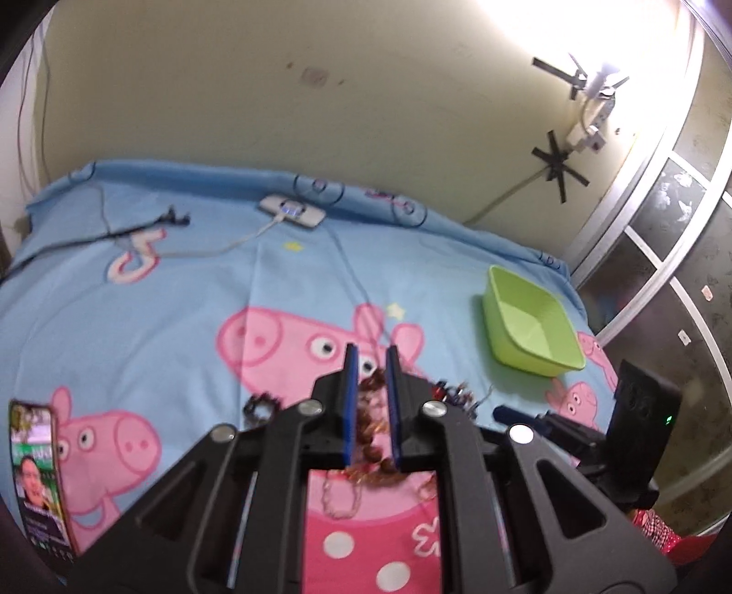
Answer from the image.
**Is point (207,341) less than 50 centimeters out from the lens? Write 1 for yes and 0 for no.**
1

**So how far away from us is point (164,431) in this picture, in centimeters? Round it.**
15 centimeters

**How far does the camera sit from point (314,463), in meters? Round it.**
0.07 meters

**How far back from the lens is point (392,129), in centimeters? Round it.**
39 centimeters

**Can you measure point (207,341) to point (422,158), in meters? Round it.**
0.41 meters

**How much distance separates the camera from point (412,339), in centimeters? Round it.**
32 centimeters

